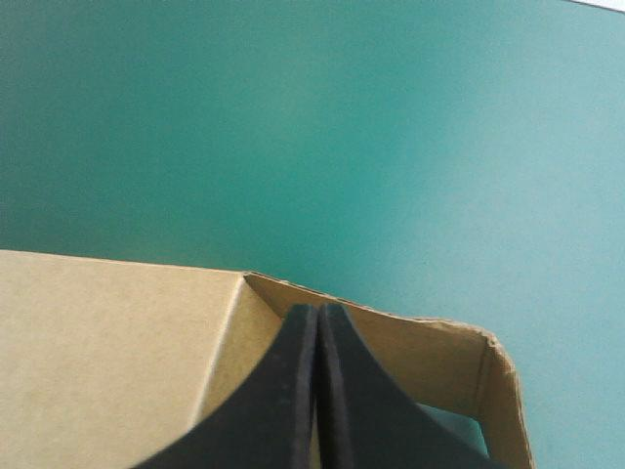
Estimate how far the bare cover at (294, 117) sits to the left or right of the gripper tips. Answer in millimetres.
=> left 18 mm
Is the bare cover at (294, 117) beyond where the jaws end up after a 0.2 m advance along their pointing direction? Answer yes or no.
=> yes
